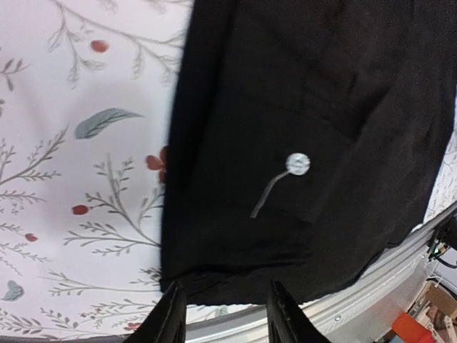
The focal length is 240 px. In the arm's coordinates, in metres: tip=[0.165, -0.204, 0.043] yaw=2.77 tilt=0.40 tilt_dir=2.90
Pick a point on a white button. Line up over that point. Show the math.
White button: pixel (297, 163)
Going straight down, the gripper lands at: (200, 240)
Offset right in the image ≈ 0.053 m
Offset up in the image ≈ 0.038 m
Image right, in the arm's axes = (cos(yaw), sin(yaw)) = (cos(2.77), sin(2.77)) = (-0.932, 0.363)
Image up, in the arm's axes = (-sin(yaw), cos(yaw)) = (-0.363, -0.932)
Move = offset right × image right + offset up × image up = 0.053 × (-0.932, 0.363) + 0.038 × (-0.363, -0.932) = (-0.063, -0.016) m
Goal = tip + move = (0.165, -0.204) + (-0.063, -0.016) = (0.102, -0.220) m
Length of the move = √((-0.063)² + (-0.016)²) = 0.065 m
Lined up to begin with (within 0.02 m)? 0.065 ≥ 0.02, so no
